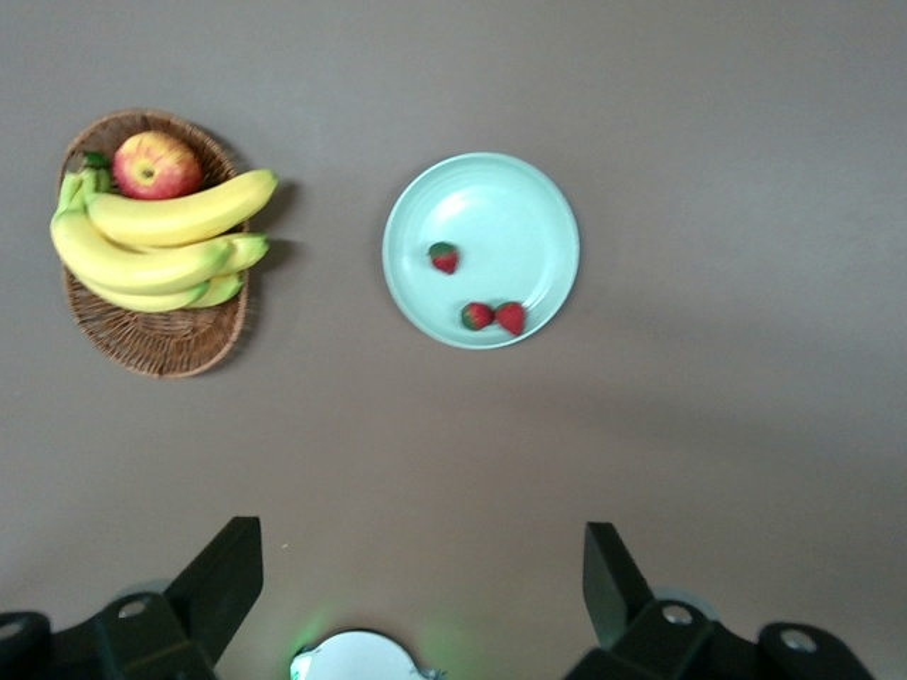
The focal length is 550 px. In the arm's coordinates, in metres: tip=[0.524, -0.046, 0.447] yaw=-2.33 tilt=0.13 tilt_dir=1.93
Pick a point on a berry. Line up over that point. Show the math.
Berry: pixel (512, 312)
Going straight down, the gripper lands at: (470, 323)
Offset right in the image ~ 0.044 m
Offset up in the image ~ 0.012 m
Image right, in the arm's axes = (cos(yaw), sin(yaw)) = (cos(-2.33), sin(-2.33)) = (-0.688, -0.725)
Image up, in the arm's axes = (-sin(yaw), cos(yaw)) = (0.725, -0.688)
Move = offset right * image right + offset up * image up = 0.044 * (-0.688, -0.725) + 0.012 * (0.725, -0.688) = (-0.022, -0.040) m
Target = tip + move = (0.524, -0.046) + (-0.022, -0.040) = (0.502, -0.086) m
Distance to move = sqrt((-0.022)**2 + (-0.040)**2) = 0.046 m
Lined up to begin with (within 0.02 m)? 0.046 >= 0.02, so no
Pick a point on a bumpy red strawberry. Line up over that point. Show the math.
Bumpy red strawberry: pixel (442, 254)
Going straight down, the gripper lands at: (470, 323)
Offset right in the image ~ -0.026 m
Offset up in the image ~ 0.073 m
Image right, in the arm's axes = (cos(yaw), sin(yaw)) = (cos(-2.33), sin(-2.33)) = (-0.688, -0.725)
Image up, in the arm's axes = (-sin(yaw), cos(yaw)) = (0.725, -0.688)
Move = offset right * image right + offset up * image up = -0.026 * (-0.688, -0.725) + 0.073 * (0.725, -0.688) = (0.071, -0.031) m
Target = tip + move = (0.524, -0.046) + (0.071, -0.031) = (0.595, -0.077) m
Distance to move = sqrt(0.071**2 + (-0.031)**2) = 0.077 m
Lined up to begin with (within 0.02 m)? 0.077 >= 0.02, so no
